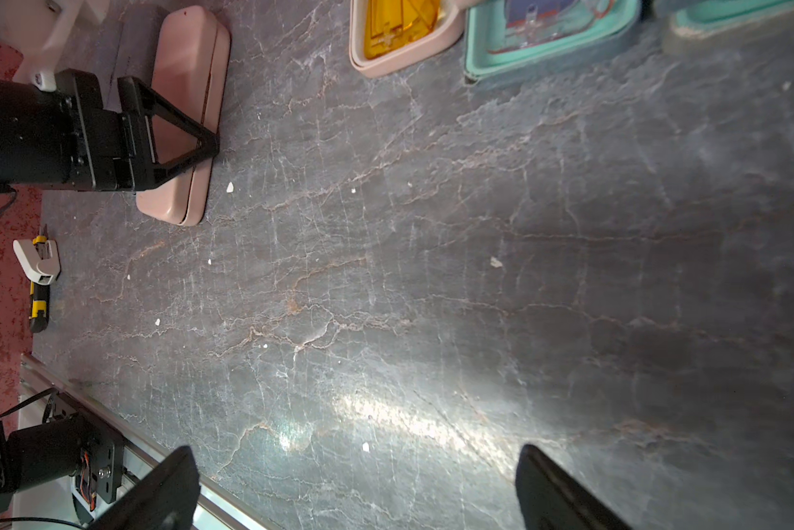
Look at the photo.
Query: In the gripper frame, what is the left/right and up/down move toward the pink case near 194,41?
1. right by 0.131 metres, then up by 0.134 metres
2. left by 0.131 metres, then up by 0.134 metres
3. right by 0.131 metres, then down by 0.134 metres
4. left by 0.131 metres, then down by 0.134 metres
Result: 2
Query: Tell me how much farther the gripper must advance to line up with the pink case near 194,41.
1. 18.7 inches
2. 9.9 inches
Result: 2
